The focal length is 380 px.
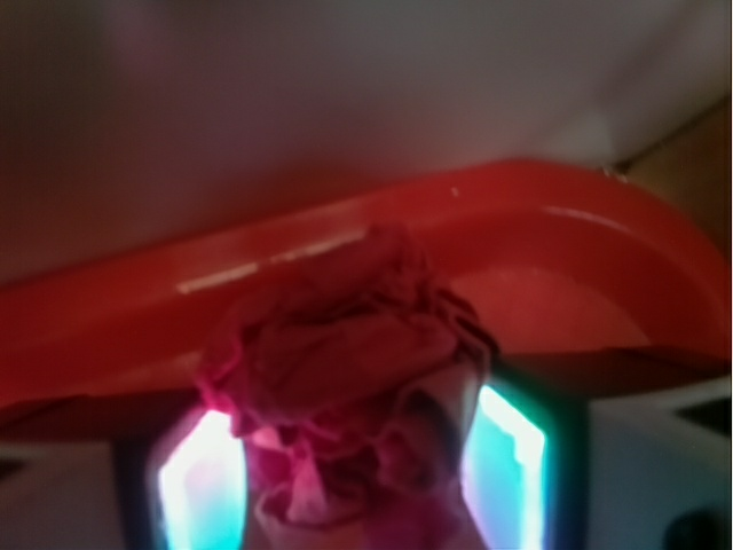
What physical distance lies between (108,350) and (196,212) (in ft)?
0.10

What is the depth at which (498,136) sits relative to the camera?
0.06m

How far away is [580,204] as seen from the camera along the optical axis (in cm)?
6.8

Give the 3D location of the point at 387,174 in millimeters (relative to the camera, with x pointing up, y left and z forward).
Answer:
(18, -7, 64)

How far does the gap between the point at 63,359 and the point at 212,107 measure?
5.2cm

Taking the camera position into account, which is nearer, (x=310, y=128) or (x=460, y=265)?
(x=310, y=128)

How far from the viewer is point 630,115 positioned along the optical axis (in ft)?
0.22

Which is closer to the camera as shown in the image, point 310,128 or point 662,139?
point 310,128

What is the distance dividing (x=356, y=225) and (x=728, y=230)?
0.08 meters

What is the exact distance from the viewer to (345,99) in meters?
0.04

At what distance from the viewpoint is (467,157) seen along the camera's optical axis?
0.216ft

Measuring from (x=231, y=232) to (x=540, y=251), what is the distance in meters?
0.06

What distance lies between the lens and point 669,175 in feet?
0.27

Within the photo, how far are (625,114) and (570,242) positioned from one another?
0.084 feet

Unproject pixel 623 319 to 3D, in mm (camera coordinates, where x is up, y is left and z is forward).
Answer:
(-9, -62, 82)

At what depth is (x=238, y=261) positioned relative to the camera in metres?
0.06

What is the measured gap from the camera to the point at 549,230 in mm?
72

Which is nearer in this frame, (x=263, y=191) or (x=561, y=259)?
(x=263, y=191)

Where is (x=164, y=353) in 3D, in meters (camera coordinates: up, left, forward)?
(-0.014, 0.034, 0.070)

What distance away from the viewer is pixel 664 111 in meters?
0.07
